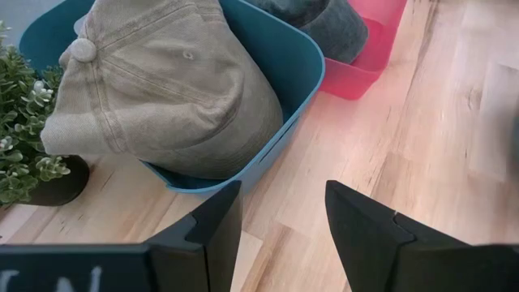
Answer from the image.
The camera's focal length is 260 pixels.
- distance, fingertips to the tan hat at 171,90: 15.3 cm
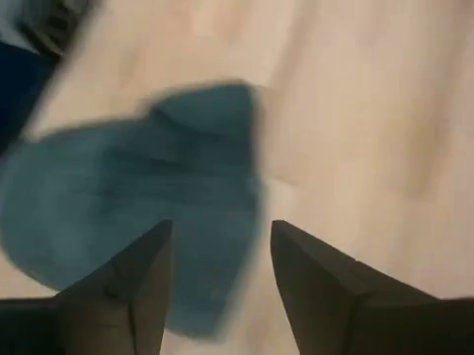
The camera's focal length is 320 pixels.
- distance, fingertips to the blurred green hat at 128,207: 16.2 cm
